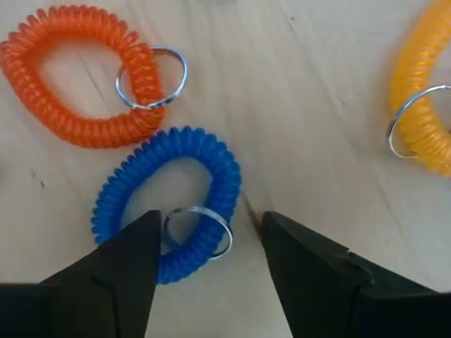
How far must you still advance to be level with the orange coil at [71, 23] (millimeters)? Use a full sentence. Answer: The approach depth from the fingertips to the orange coil at [71, 23] is about 12 mm.
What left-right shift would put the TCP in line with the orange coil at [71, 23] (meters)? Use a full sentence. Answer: Relative to the jaws, the side-to-side position of the orange coil at [71, 23] is 0.046 m left.
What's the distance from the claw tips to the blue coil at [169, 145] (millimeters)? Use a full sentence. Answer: From the end effector fingertips to the blue coil at [169, 145] it is 33 mm.
